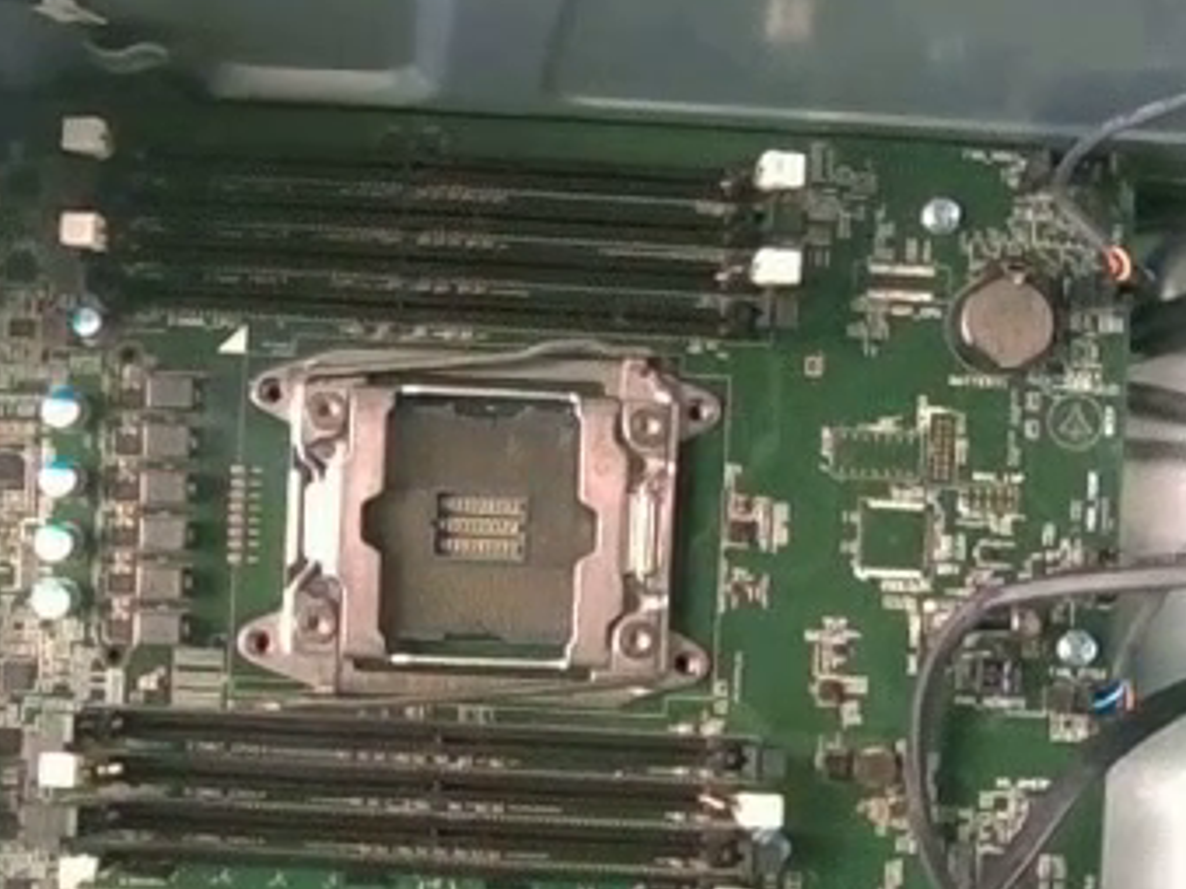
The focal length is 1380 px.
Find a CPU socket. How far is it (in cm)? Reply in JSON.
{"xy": [481, 502], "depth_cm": 30.5}
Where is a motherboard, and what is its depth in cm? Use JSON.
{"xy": [397, 554], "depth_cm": 30.5}
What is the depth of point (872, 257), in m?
0.308
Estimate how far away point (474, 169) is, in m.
0.305
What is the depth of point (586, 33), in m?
0.264
